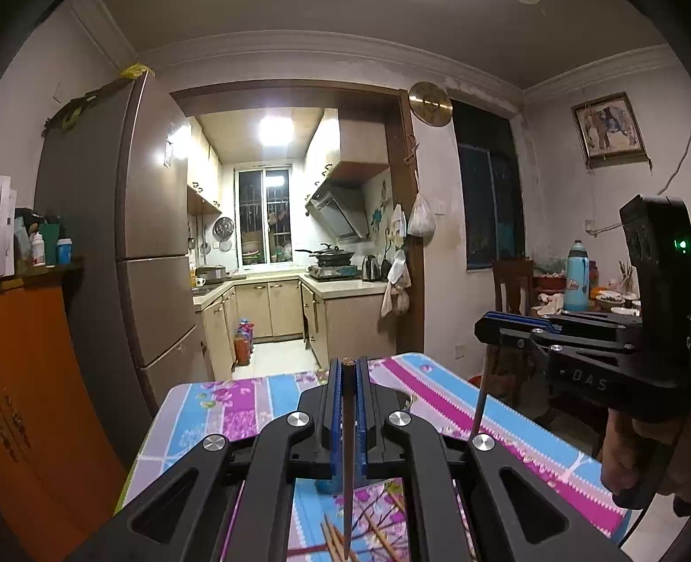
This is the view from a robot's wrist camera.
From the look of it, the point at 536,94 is 1601 millimetres from the camera.
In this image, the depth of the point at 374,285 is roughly 1939 millimetres.
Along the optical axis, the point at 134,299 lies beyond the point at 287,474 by 617 millimetres.
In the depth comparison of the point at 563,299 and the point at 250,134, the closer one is the point at 563,299.
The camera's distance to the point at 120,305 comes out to 645 millimetres.
